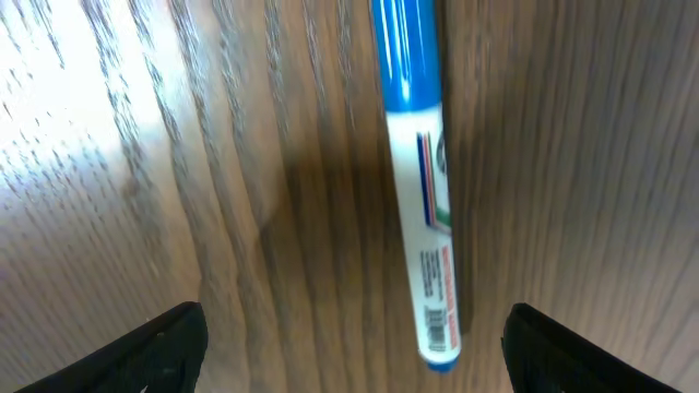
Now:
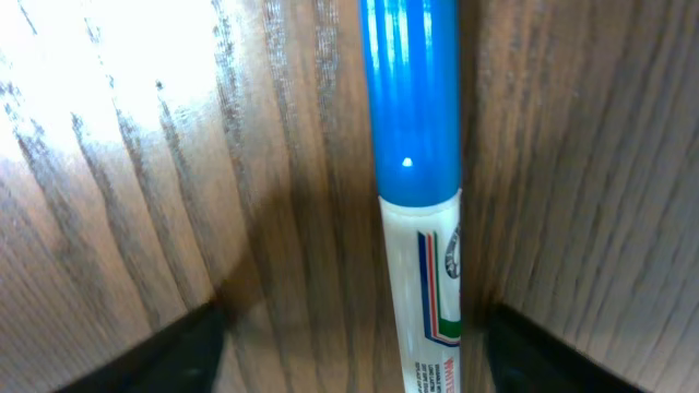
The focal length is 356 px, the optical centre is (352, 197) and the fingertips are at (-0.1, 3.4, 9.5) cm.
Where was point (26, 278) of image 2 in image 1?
[95, 221]
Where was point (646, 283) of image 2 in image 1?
[579, 181]
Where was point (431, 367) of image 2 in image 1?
[432, 254]
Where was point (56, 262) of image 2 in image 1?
[123, 203]
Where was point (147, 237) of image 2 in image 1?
[203, 174]
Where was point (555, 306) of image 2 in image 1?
[518, 208]
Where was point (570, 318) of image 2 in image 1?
[530, 218]
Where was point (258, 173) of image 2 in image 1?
[293, 111]
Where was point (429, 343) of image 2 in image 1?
[429, 231]
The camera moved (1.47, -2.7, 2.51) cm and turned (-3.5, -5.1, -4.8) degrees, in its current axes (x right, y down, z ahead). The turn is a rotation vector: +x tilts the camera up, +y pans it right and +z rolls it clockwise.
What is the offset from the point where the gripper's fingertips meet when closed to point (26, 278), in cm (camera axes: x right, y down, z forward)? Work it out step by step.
Same point in image 1: (95, 221)
Lens distortion: small
Corrected for the turn = (95, 221) rotated by (3.5, 5.1, 4.8) degrees = (140, 179)
Disparity in x = 140 - 26 = 114 px
Pixels from centre = 140 - 352 = -212 px
Depth = (focal length * move right - pixels from centre * move ahead) / disparity = (356 * 1.47 - (-212) * 2.51) / 114 = (523.32 - (-532.12)) / 114 = 1055.44 / 114 = 9.3 cm
Right of the camera = (x - centre x) * depth / focal length = (26 - 352) * 9.3 / 356 = -8.5 cm
Down from the camera = (y - centre y) * depth / focal length = (278 - 197) * 9.3 / 356 = 2.1 cm
From the fingertips = (right, down, depth) - fingertips = (-8.5, 2.1, 9.3) - (-0.1, 3.4, 9.5) = (-8.4, -1.3, -0.2) cm
Would closing now pinch that exact spot? no
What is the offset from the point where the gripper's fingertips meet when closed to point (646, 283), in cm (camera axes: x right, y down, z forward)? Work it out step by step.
Same point in image 1: (579, 181)
Lens distortion: small
Corrected for the turn = (579, 181) rotated by (3.5, 5.1, 4.8) degrees = (629, 179)
Disparity in y = 179 - 283 = -104 px
Pixels from centre = 179 - 197 = -18 px
Depth = (focal length * move down - pixels from centre * move ahead) / disparity = (356 * (-2.7) - (-18) * 2.51) / (-104) = (-961.2 - (-45.18)) / (-104) = -916.02 / (-104) = 8.8 cm
Right of the camera = (x - centre x) * depth / focal length = (646 - 352) * 8.8 / 356 = 7.3 cm
Down from the camera = (y - centre y) * depth / focal length = (283 - 197) * 8.8 / 356 = 2.1 cm
From the fingertips = (right, down, depth) - fingertips = (7.3, 2.1, 8.8) - (-0.1, 3.4, 9.5) = (7.4, -1.3, -0.7) cm
Would closing now pinch that exact spot? no
